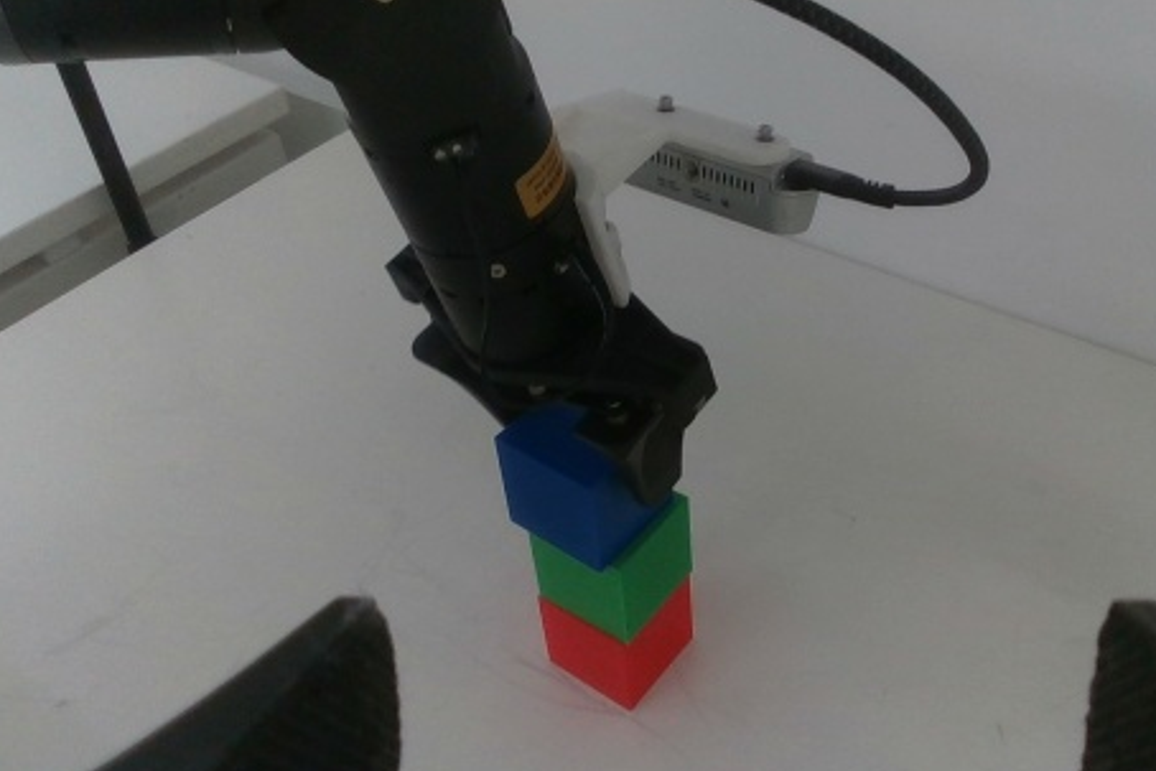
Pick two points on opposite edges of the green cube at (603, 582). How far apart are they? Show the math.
Actual size: about 6.6 cm
Edges: (548, 600), (689, 557)
Size in pixels = sqrt((689 - 548)^2 + (600 - 557)^2) = 147 px
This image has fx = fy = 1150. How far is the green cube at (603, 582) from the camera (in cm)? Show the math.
Depth = focal length * actual size / size in pixels = 1150 * 6.6 / 147 = 51.6 cm
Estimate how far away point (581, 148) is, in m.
0.368
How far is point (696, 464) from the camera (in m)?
0.648
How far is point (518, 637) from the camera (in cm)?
56.3
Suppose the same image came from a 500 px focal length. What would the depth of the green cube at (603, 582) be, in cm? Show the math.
Depth = focal length * actual size / size in pixels = 500 * 6.6 / 147 = 22.4 cm
